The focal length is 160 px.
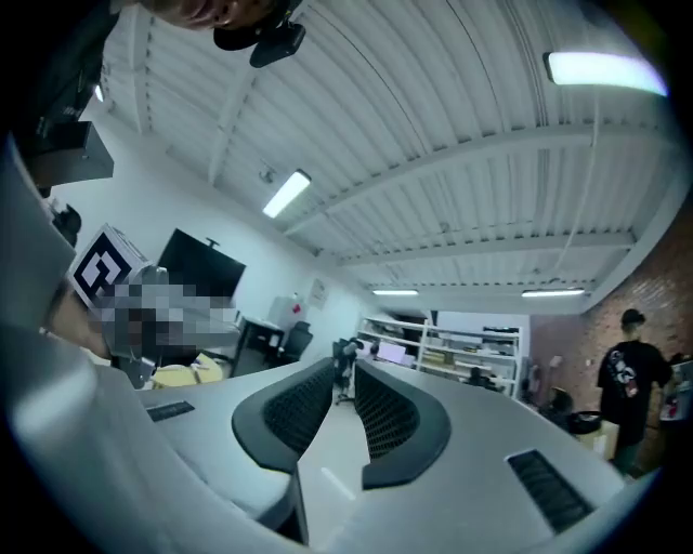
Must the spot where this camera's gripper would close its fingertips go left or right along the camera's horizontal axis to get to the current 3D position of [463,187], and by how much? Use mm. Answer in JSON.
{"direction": "right", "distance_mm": 2053}

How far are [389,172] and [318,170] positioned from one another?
4.366 ft

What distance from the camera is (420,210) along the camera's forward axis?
114.93 inches

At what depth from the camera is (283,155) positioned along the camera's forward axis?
2.58 m

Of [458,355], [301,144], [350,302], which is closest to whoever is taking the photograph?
[301,144]

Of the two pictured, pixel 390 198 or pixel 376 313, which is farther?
pixel 376 313

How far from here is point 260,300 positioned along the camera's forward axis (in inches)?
177.93

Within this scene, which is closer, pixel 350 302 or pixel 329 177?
pixel 329 177

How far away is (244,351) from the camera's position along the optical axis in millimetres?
1885

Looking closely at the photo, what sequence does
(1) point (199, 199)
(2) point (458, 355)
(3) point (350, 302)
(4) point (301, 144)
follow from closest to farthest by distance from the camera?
(4) point (301, 144), (1) point (199, 199), (2) point (458, 355), (3) point (350, 302)

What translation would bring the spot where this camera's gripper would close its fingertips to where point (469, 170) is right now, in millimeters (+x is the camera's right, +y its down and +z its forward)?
(1937, -1691, 1642)

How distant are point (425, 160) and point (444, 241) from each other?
88.04 inches

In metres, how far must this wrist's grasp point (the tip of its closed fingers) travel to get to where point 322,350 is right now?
6.38

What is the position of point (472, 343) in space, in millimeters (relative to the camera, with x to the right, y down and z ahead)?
(4592, 2117, 4465)

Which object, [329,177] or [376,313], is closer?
[329,177]

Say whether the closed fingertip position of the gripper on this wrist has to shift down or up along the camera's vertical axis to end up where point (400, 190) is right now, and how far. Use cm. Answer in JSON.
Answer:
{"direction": "up", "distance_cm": 171.9}

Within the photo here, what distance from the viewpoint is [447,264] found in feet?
13.53

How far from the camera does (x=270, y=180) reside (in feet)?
8.13

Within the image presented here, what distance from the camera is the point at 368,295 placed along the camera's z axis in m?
8.08

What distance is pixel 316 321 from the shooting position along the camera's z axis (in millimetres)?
5800

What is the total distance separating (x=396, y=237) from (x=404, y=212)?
0.94 metres

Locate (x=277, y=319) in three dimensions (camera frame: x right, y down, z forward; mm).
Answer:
(-1592, 1009, 4120)

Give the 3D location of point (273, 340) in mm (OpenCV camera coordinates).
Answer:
(-892, 812, 2106)

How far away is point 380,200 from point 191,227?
180.27 inches

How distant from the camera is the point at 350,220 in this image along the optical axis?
12.866ft

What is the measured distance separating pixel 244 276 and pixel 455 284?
6682mm

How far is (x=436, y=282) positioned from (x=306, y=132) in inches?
227.47
